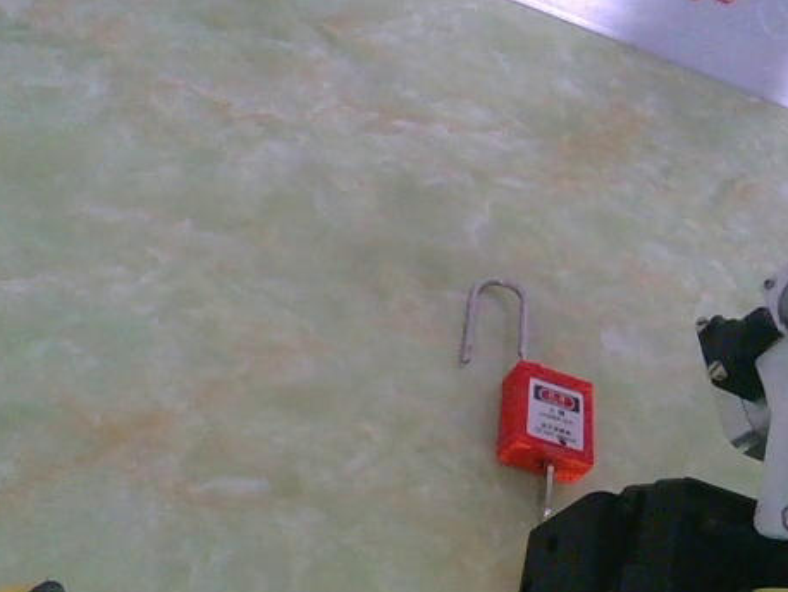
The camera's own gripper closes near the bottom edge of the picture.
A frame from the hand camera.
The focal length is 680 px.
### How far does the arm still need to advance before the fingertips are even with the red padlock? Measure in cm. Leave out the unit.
18.8

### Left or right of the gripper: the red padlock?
right

